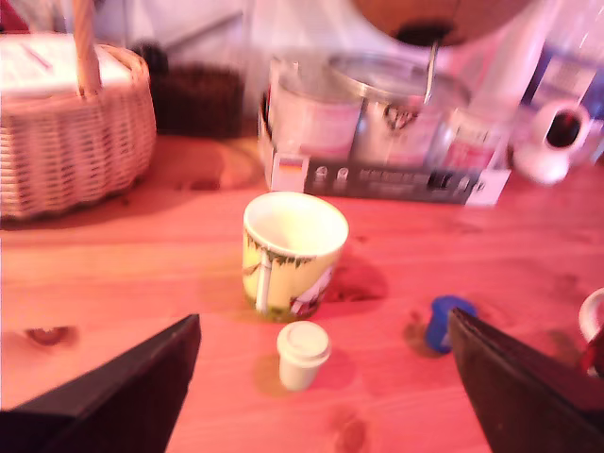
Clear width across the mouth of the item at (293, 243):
76 millimeters
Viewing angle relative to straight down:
55°
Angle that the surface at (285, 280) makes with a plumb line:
4°
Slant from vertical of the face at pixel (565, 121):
16°
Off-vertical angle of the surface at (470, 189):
2°
